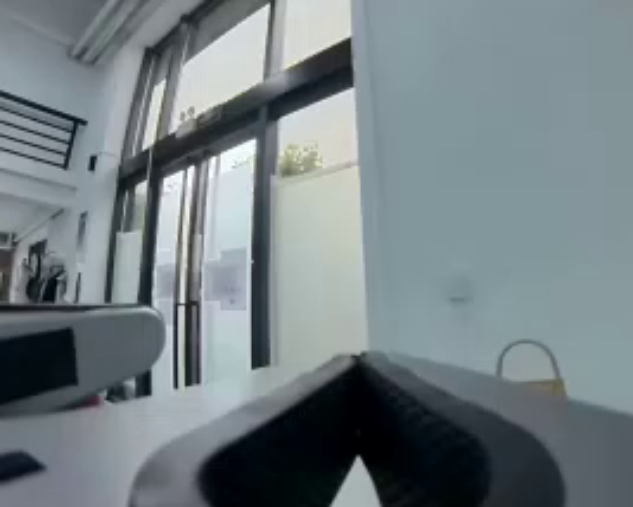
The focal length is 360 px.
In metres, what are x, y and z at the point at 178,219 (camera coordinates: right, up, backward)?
(-1.159, 0.261, -2.974)

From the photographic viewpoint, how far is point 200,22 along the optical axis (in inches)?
144.73

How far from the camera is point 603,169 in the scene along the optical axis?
899mm

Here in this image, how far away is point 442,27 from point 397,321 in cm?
125.9

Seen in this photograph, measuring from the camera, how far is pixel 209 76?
10.646 ft

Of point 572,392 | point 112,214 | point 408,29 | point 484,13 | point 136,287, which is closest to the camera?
point 572,392

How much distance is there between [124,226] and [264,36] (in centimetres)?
256.9

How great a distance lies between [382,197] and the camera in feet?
4.699

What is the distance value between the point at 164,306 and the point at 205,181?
1.111 meters

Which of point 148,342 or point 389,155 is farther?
point 389,155

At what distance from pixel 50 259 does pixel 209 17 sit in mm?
3335

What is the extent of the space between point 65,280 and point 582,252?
4380 mm

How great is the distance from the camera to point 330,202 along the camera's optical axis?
2.033 meters

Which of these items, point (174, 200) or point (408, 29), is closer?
point (408, 29)

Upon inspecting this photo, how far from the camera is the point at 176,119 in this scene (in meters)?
3.433

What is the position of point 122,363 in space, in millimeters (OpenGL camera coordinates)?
(-74, -44, -132)

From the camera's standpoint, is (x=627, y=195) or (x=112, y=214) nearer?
(x=627, y=195)

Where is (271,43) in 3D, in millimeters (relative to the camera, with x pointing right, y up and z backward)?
(-382, 1569, -2423)

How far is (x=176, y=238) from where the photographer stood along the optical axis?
2969 mm

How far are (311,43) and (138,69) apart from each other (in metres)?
3.244

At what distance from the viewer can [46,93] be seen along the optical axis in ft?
13.837

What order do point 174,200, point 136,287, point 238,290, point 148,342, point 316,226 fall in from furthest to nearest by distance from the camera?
point 136,287 → point 174,200 → point 238,290 → point 316,226 → point 148,342

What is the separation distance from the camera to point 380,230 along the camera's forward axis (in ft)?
4.648
